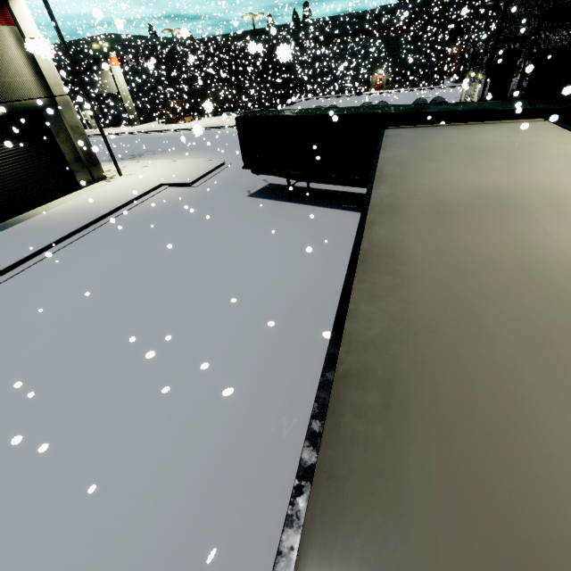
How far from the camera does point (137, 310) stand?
8.27 m

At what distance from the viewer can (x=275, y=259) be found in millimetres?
9781

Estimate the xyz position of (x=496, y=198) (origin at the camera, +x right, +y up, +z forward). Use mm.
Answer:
(1936, 798, 2619)

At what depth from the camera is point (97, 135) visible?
41.0 metres

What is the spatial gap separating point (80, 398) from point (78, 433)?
84cm

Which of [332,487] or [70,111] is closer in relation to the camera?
[332,487]

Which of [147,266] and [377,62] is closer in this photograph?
[147,266]

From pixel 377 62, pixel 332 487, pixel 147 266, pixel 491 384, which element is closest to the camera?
pixel 332 487

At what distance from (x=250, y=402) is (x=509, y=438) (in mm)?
5146

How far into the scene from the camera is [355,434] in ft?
3.59

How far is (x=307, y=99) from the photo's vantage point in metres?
53.1

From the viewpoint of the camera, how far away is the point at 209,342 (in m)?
7.02

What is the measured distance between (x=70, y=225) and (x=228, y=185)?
26.9ft

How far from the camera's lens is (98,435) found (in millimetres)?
5383

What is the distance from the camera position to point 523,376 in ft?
3.98

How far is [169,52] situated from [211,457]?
6429 centimetres

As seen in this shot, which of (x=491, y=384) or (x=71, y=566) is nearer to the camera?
(x=491, y=384)

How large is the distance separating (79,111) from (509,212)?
6308cm

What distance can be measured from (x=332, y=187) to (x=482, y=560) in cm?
1532

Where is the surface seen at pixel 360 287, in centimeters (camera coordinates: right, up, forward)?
(47, -1, 179)

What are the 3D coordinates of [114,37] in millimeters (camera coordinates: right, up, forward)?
(-23433, 34078, 39156)

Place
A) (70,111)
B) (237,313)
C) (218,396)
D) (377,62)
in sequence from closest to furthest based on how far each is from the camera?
(218,396) → (237,313) → (70,111) → (377,62)

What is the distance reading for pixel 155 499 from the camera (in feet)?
14.6
